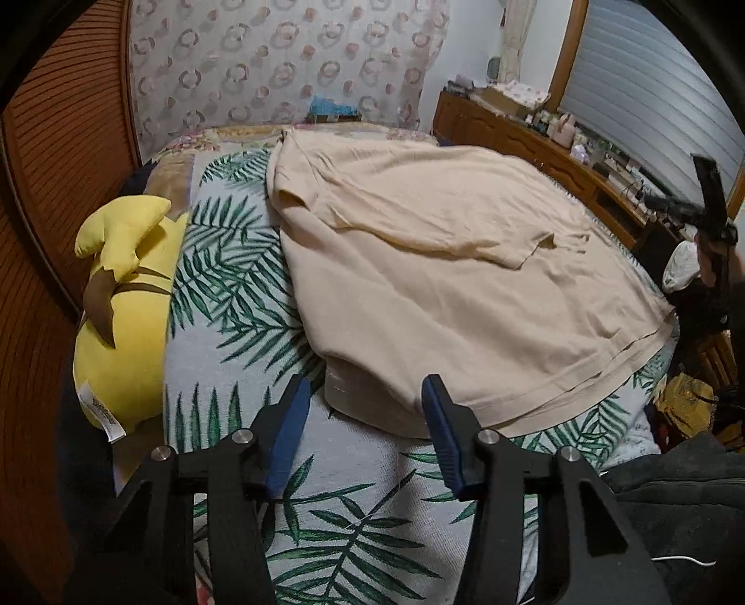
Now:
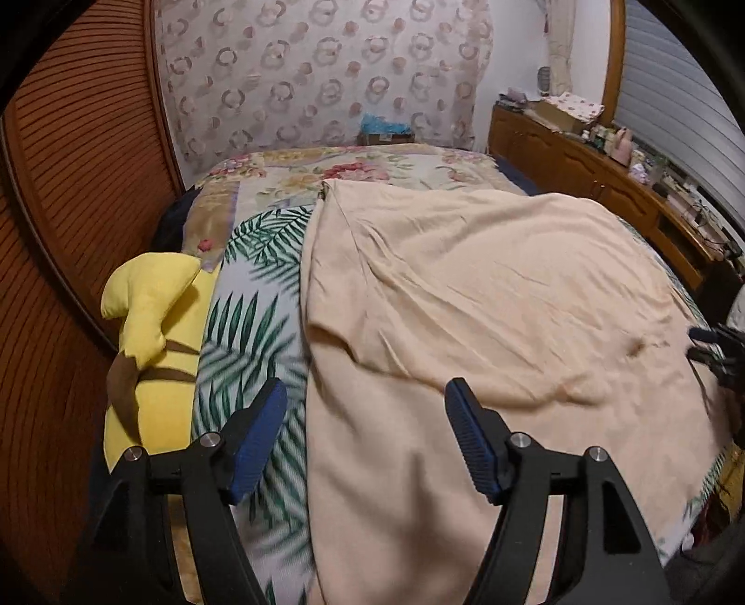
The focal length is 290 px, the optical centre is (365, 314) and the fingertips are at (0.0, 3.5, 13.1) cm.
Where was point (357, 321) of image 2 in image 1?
[311, 196]
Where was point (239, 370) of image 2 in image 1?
[217, 236]
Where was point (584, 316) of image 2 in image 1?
[496, 218]
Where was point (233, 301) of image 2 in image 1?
[212, 200]
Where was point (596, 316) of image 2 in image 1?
[507, 219]
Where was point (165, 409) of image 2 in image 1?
[140, 312]
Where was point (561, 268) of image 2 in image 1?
[478, 190]
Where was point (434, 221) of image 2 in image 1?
[369, 153]
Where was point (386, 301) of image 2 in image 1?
[331, 192]
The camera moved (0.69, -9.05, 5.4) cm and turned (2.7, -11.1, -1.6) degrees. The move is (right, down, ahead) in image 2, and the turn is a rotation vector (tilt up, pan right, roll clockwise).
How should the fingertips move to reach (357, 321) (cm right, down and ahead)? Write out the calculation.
In image 1: (311, 196)
Lens distortion: too large to triangulate
Depth by eye ≈ 18.7 cm
Right of the camera = (x − centre x) × depth / focal length = (357 − 365) × 18.7 / 290 = -0.5 cm
Down from the camera = (y − centre y) × depth / focal length = (321 − 314) × 18.7 / 290 = 0.5 cm
Offset = (right, down, depth) − fingertips = (-0.5, 0.5, 18.7) − (0.0, 3.5, 13.1) = (-0.5, -3.0, 5.6) cm
If I closed now, would that point be between the fingertips? no
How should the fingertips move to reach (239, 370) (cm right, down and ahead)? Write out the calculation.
In image 1: (217, 236)
Lens distortion: too large to triangulate
Depth by eye ≈ 16.9 cm
Right of the camera ≈ -8.0 cm
Down from the camera ≈ 3.6 cm
Offset = (right, down, depth) − fingertips = (-8.0, 3.6, 16.9) − (0.0, 3.5, 13.1) = (-8.0, 0.1, 3.8) cm
If I closed now, would that point be between the fingertips? no
